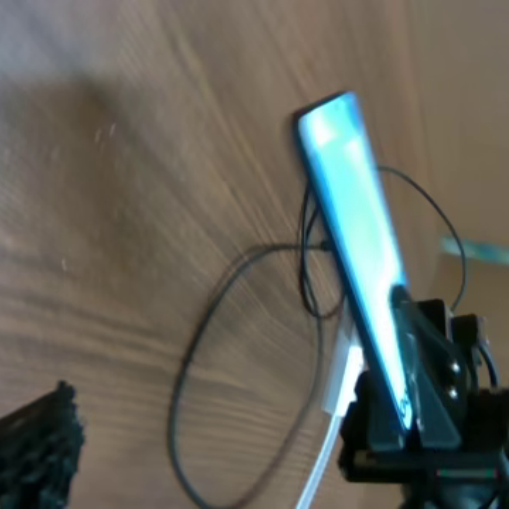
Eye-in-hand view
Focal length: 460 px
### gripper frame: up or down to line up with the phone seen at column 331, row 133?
up

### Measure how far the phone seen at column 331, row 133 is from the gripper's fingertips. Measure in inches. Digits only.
4.7

